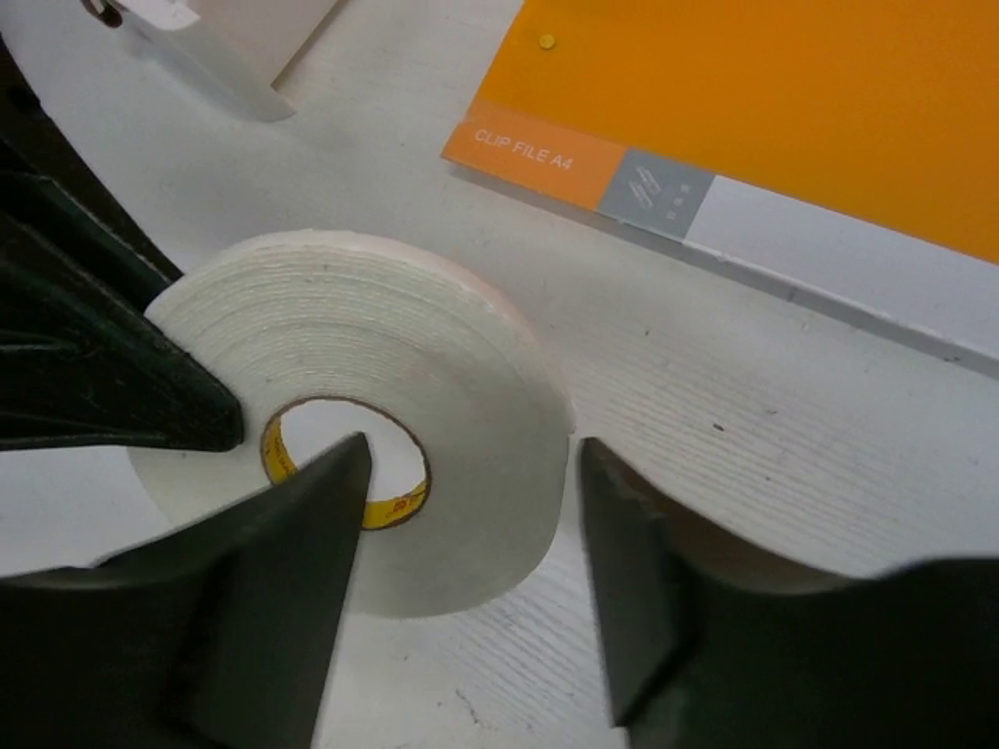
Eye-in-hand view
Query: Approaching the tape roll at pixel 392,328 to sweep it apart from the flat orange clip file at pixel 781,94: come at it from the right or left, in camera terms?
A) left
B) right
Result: B
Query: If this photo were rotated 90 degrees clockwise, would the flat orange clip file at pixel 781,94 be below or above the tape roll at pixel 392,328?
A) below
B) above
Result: A
